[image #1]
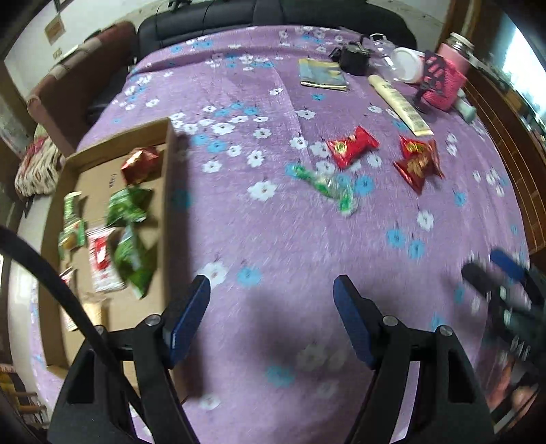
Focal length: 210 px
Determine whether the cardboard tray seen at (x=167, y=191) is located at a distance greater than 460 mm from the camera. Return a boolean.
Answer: False
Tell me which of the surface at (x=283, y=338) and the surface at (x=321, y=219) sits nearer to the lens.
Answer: The surface at (x=283, y=338) is nearer the lens.
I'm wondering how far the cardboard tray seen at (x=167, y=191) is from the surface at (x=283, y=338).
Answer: Approximately 169 mm.
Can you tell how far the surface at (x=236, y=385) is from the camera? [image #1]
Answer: That's 137 mm.
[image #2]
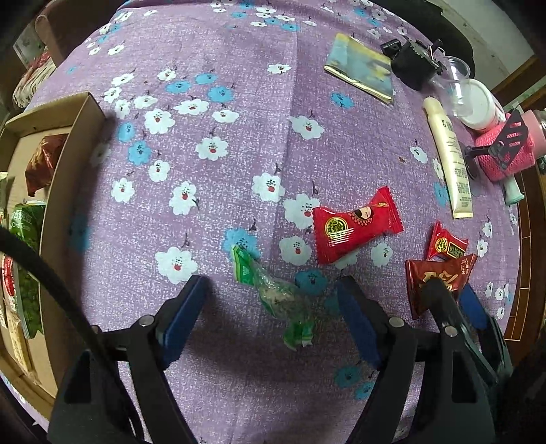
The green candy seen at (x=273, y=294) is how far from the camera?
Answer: Somewhere near 106 mm.
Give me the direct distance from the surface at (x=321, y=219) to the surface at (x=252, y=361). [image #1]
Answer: Somewhere around 141 mm.
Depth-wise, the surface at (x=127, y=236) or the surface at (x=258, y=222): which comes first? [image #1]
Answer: Looks like the surface at (x=127, y=236).
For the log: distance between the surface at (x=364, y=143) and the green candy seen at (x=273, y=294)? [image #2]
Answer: approx 133 mm
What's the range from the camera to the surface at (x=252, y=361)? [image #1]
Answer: It's roughly 146 mm from the lens.
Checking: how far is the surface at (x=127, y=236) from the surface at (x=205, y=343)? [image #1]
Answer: approx 113 mm
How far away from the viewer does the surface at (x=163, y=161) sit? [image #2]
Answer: About 122 mm.
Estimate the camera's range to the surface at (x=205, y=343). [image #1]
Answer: About 151 mm.
